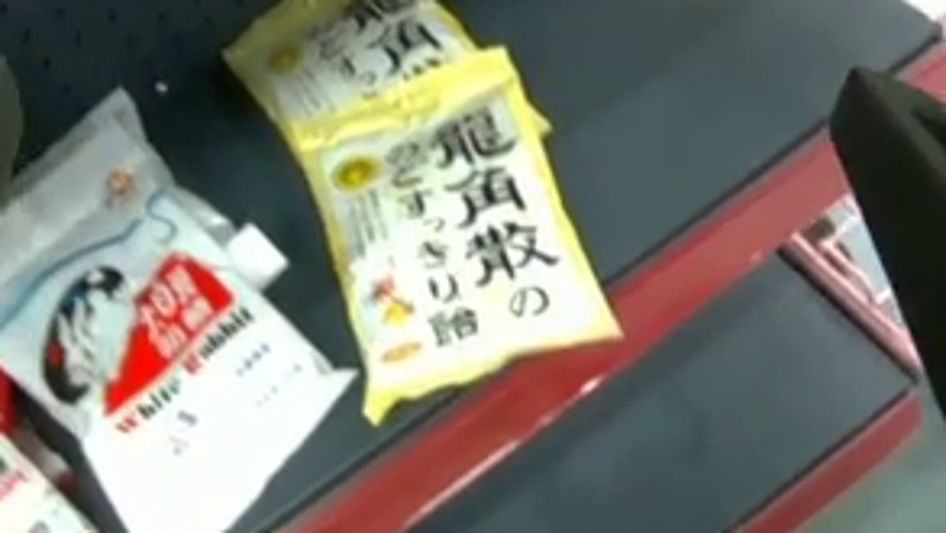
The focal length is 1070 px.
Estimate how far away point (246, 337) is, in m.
0.548
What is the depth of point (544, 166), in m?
0.569
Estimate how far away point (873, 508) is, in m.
0.911
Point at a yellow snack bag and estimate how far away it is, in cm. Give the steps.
Location: (473, 292)
Edges: (338, 267), (554, 191)
Span in pixels = √((554 - 338)² + (267 - 191)²) = 229 px
Real span ≈ 12.0 cm
Distance from the camera = focal length × real span / span in pixels = 1070 × 12.0 / 229 = 56.1 cm
